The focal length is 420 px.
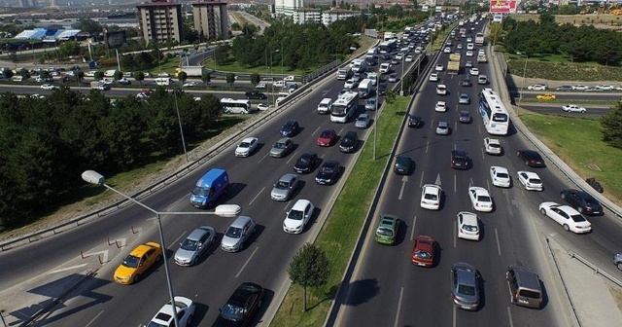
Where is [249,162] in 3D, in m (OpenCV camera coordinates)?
(-7.39, -0.17, 50.12)

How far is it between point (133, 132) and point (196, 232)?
27564 mm

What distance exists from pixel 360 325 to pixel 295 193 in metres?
18.7

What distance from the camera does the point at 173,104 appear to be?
201ft

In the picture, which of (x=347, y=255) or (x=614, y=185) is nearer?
(x=347, y=255)

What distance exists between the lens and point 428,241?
3114cm

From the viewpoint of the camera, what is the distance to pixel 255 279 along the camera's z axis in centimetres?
2941

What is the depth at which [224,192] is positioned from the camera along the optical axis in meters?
41.8

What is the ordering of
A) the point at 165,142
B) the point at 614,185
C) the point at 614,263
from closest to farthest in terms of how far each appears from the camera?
the point at 614,263 → the point at 614,185 → the point at 165,142

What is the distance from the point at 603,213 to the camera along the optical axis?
125 feet

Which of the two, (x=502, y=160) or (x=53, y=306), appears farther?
(x=502, y=160)

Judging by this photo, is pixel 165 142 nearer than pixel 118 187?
No

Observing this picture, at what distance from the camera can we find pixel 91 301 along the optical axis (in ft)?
90.9

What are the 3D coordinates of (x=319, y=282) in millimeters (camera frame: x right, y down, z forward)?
(497, 7169, 25219)

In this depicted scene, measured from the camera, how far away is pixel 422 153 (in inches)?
2032

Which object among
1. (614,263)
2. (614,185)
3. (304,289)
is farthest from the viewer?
(614,185)

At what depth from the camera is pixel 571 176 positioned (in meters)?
45.5

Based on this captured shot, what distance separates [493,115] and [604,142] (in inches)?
702

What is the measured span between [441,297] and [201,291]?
16.0 m

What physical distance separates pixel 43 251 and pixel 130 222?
686cm

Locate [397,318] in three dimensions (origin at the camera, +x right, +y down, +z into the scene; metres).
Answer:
(5.34, 9.51, 25.70)

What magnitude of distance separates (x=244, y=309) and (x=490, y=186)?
97.6 ft

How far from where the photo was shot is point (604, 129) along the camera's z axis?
61.2m
